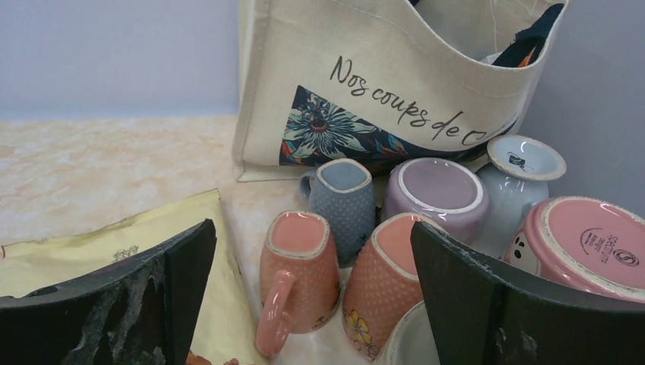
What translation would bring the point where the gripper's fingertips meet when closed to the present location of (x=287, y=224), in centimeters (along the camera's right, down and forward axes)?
(-2.1, 0.8, 9.0)

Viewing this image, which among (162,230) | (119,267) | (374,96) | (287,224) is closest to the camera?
(119,267)

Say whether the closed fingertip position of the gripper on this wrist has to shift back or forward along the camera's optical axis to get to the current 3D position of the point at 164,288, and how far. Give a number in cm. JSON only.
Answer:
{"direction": "back", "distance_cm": 5.0}

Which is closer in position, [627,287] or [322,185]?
[627,287]

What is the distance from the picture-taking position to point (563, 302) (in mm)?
63

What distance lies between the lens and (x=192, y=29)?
44.9 cm

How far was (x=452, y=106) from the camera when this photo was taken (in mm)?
249

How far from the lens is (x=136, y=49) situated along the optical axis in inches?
18.08

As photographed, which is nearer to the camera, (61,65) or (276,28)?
(276,28)

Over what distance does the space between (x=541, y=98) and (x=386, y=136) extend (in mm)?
262

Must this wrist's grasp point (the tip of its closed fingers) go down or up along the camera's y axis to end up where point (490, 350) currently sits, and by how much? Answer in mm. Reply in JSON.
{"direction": "down", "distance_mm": 22}

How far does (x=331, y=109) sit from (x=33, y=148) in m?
0.428

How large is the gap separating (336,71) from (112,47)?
14.38 inches

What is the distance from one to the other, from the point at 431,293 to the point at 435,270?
11 mm

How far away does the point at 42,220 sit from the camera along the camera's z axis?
34.9 cm

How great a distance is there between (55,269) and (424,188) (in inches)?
12.57

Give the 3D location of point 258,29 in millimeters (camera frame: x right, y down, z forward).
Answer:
(-56, -134, 281)

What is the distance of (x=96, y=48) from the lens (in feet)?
1.489

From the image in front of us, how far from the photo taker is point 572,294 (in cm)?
7.3

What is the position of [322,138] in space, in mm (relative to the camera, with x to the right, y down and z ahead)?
(0, -44, 315)

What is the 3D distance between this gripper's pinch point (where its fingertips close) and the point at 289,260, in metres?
0.079

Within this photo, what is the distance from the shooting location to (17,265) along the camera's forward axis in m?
0.280

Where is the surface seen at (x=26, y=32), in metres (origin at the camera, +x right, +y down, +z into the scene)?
(-0.395, -0.203, 0.434)

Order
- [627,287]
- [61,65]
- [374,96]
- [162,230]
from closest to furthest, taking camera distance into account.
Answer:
[627,287] → [374,96] → [162,230] → [61,65]

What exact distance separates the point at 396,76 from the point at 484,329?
0.214m

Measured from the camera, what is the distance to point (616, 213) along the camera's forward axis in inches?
8.34

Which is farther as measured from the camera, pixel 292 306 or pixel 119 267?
pixel 292 306
